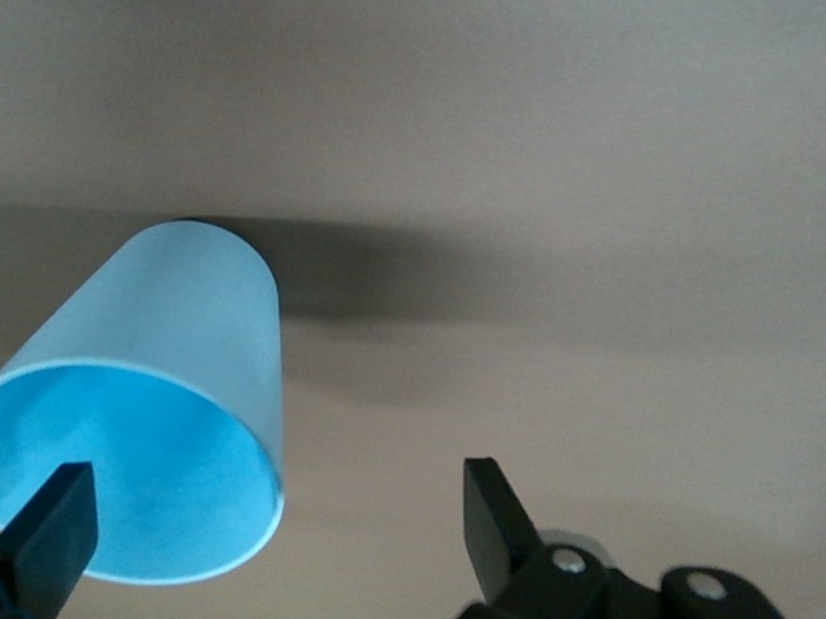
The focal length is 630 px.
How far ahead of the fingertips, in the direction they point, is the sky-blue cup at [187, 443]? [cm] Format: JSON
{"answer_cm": 2.9}

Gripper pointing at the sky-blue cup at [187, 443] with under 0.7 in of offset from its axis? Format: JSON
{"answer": false}

